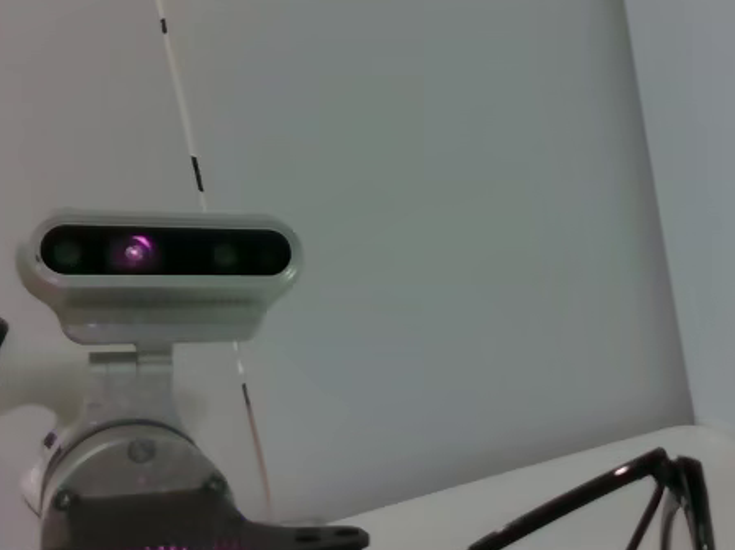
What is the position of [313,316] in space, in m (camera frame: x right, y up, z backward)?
(-0.042, -0.032, -0.771)

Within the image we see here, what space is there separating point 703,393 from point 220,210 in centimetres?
44.3

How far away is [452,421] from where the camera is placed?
32.13 inches

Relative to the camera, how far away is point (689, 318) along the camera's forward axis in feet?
2.776

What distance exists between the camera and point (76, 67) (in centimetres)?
70.1

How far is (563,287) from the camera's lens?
0.832m

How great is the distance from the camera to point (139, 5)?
2.321ft

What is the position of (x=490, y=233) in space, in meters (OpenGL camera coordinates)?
(0.101, 0.034, -0.807)

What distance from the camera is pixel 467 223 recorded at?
79.9 centimetres

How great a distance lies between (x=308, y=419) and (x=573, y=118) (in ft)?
1.079

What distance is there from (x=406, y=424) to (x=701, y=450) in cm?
24.8

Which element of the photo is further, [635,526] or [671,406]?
[671,406]

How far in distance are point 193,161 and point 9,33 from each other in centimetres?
14.5

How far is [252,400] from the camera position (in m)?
0.764

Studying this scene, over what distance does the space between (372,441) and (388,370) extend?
58 mm

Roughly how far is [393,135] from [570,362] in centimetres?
25.1

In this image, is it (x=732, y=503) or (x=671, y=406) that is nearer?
(x=732, y=503)

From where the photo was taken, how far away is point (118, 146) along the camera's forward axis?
2.345ft

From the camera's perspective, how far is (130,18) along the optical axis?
2.319 ft

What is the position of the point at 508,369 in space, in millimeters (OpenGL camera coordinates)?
(118, -79, -826)
